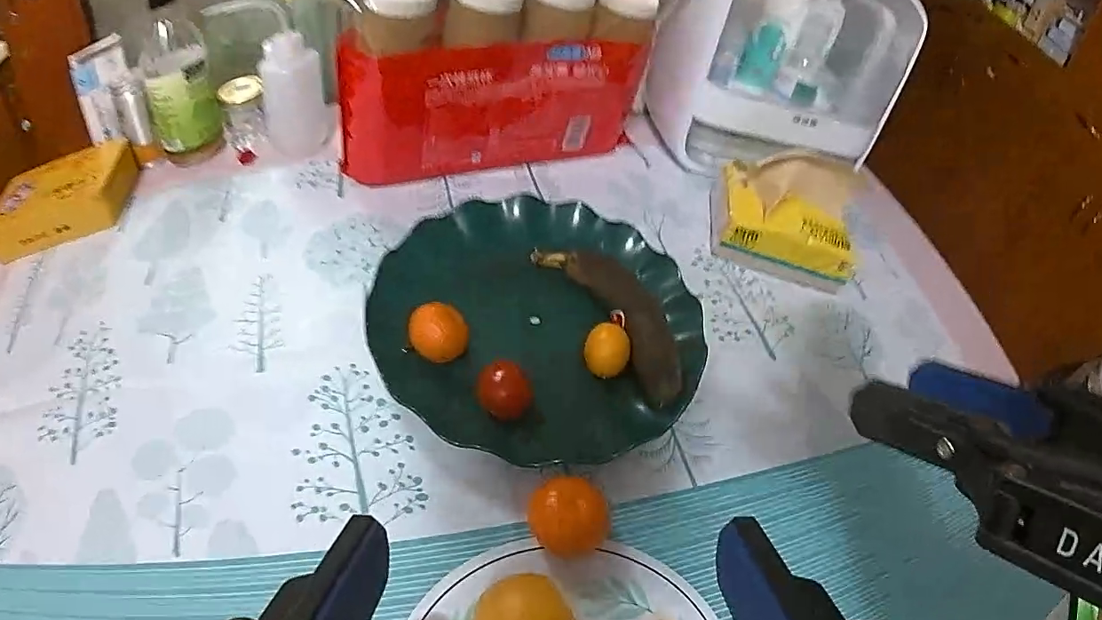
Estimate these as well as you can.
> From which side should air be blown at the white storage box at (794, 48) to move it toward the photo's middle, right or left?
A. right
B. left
A
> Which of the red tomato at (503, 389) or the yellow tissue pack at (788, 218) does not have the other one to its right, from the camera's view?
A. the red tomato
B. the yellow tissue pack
B
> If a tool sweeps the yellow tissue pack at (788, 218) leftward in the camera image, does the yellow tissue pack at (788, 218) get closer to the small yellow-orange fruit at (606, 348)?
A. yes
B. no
A
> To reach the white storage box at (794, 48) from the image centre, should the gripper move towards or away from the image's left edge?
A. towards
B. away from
B
